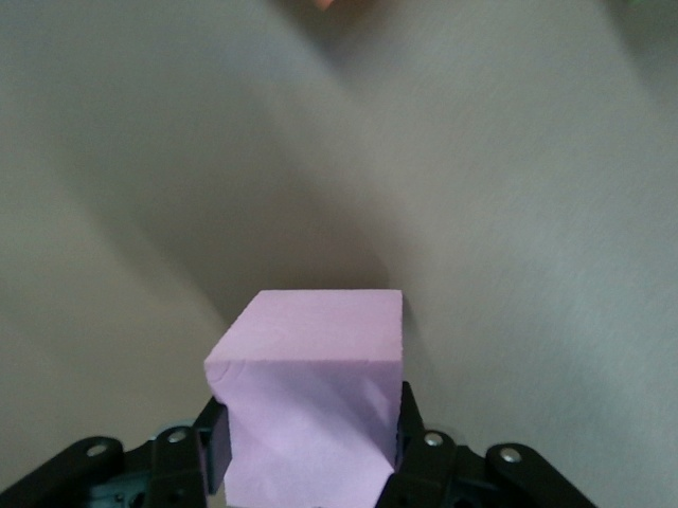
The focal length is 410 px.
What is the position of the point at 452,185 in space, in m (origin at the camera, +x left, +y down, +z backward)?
(-0.045, -0.030, -0.169)

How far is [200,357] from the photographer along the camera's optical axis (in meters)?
0.214

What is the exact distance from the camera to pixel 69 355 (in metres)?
0.230

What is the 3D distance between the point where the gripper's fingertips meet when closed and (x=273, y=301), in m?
0.048

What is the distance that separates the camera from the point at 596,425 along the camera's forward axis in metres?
0.185

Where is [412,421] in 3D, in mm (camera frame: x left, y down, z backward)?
(-22, 50, -127)

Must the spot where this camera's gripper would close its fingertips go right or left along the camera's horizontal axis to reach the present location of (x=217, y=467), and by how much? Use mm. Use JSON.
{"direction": "left", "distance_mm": 28}

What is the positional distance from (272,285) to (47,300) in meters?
0.131

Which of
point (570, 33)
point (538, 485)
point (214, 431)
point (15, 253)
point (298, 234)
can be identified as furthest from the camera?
point (15, 253)

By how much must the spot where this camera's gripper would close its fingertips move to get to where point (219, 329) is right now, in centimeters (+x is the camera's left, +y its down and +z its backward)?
(5.2, -2.6, -4.3)

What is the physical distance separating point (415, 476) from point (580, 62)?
15.1 centimetres

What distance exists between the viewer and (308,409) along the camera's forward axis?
12.6 cm

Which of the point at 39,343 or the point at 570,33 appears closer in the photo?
the point at 570,33

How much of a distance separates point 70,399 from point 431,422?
207mm

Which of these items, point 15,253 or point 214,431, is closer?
point 214,431

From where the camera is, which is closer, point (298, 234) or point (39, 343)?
point (298, 234)

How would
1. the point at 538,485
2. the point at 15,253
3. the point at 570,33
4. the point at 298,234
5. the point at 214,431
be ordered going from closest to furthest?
the point at 538,485 → the point at 214,431 → the point at 570,33 → the point at 298,234 → the point at 15,253

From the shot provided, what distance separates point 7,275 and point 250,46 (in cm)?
18.3

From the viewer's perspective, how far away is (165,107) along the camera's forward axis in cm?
18.2

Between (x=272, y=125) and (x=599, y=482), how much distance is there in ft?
0.729

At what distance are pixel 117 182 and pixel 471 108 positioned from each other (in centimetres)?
16.4

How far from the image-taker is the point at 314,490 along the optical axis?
134 millimetres

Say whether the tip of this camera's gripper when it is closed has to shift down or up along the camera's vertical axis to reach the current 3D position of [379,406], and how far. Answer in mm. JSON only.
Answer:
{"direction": "up", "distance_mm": 17}

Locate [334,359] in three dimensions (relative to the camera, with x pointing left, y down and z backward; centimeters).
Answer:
(0.2, 3.0, -12.1)

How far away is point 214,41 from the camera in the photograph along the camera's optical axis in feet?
0.558

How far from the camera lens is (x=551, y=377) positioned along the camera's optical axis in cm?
18.3

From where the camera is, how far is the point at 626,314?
170 mm
